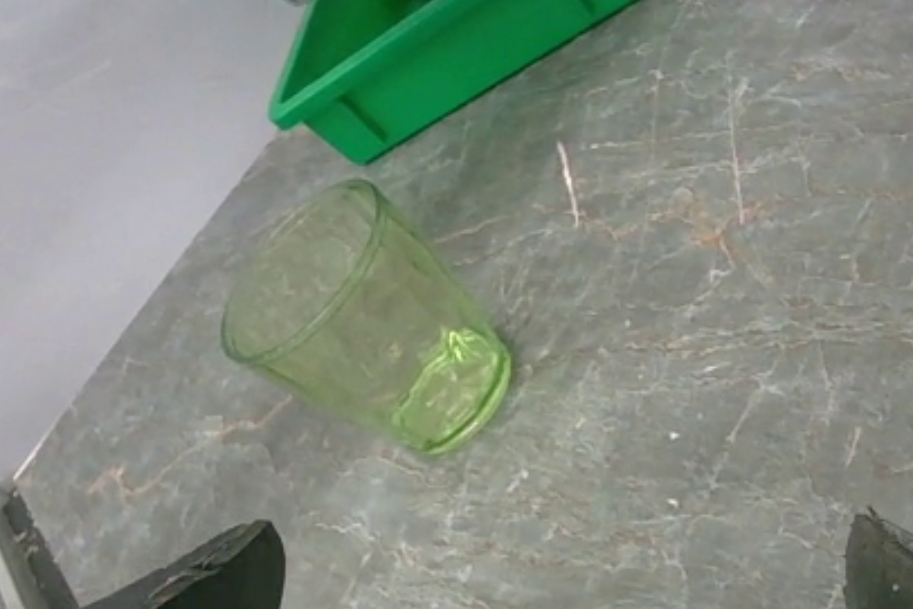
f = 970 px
**Question:** From end to end, how long is the green cup?
A) 7in
B) 4in
**Answer:** B

**Question:** Okay, the green tray versus the green cup: which one's closer to the camera?
A) the green tray
B) the green cup
**Answer:** B

**Question:** For a two-finger grasp, how wide is the green cup?
A) 3in
B) 1in
**Answer:** A

**Question:** Report the point-to-point distance between the green cup at (351, 320) and the green tray at (403, 50).
A) 19in
B) 10in
**Answer:** B

